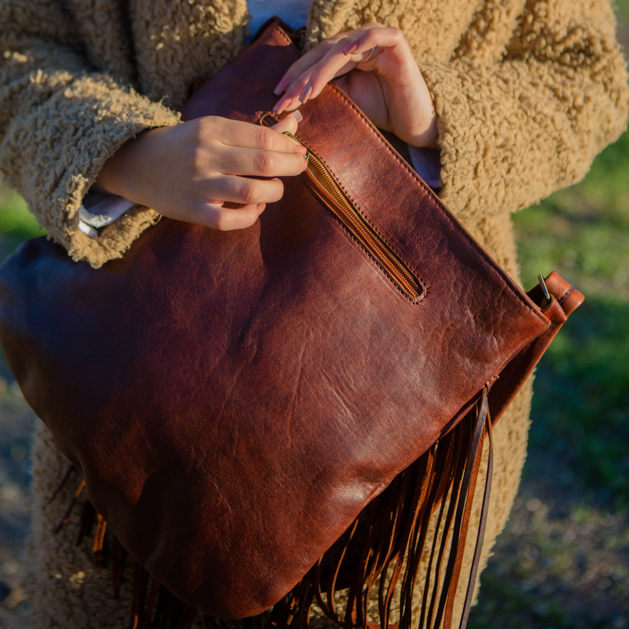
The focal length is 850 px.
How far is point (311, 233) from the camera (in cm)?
59.0
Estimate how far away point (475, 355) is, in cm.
57.6
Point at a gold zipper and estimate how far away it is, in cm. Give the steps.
Pixel: (357, 223)
Endpoints: (284, 131), (419, 297)
Apparent span = √((419 − 284)² + (297 − 131)²) = 214 px
Physical span ≈ 14.8 cm
Distance = focal length × physical span / apparent span = 850 × 14.8 / 214 = 58.8 cm
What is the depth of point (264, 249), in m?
0.595
